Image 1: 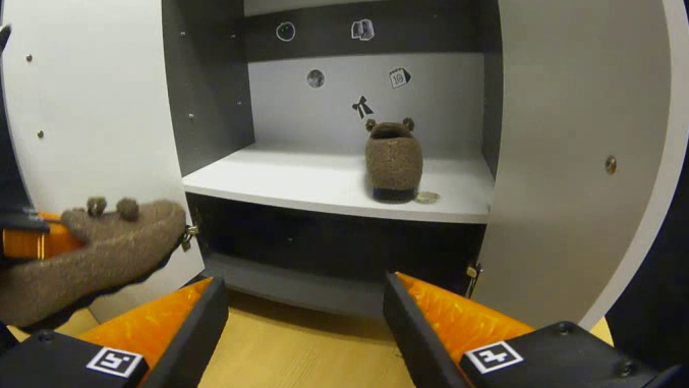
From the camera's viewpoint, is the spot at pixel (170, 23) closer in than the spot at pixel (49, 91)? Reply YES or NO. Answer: NO
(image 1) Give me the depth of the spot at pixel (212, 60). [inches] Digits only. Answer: 20.8
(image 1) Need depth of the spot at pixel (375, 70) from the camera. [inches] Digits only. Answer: 23.4
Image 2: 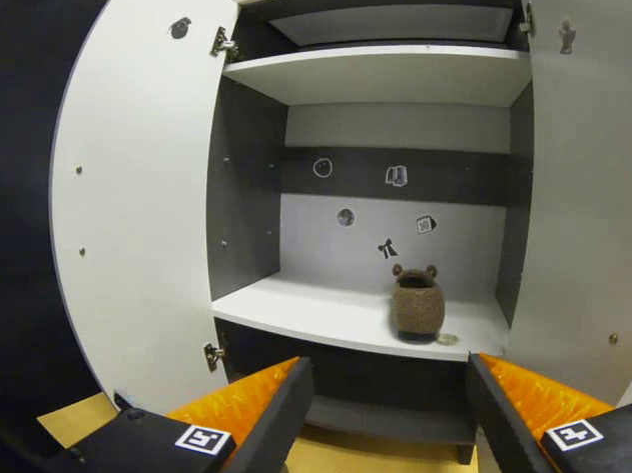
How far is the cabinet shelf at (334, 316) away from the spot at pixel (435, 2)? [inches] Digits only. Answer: 25.9
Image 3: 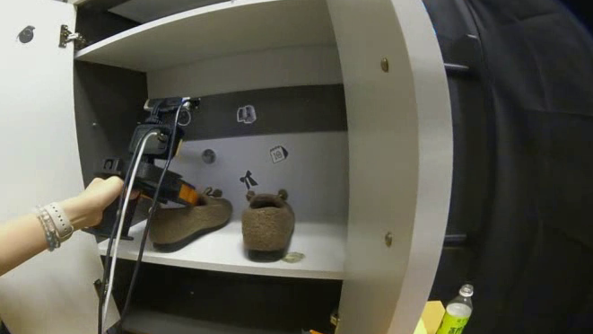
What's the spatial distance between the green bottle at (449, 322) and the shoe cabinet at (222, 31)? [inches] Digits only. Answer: 31.3
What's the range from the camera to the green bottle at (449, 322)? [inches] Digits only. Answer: 17.7
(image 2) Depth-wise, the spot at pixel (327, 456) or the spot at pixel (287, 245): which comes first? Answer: spot at pixel (327, 456)
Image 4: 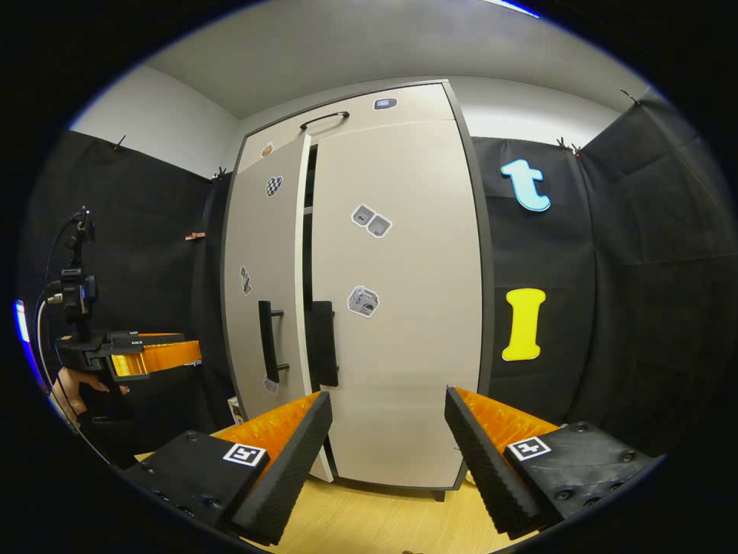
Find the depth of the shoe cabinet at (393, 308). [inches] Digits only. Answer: 13.1
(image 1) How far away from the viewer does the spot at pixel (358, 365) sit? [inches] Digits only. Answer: 19.2
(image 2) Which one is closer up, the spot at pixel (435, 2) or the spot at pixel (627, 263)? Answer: spot at pixel (627, 263)
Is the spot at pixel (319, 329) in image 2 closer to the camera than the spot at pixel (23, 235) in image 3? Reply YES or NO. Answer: NO
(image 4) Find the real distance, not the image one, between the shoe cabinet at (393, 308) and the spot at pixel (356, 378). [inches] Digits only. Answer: 5.4
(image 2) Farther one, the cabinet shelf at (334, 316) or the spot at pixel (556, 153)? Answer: cabinet shelf at (334, 316)
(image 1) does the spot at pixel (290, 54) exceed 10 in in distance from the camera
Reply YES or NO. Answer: YES
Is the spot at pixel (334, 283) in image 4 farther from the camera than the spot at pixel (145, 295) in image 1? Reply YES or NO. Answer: NO
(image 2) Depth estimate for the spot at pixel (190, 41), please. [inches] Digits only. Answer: 14.9
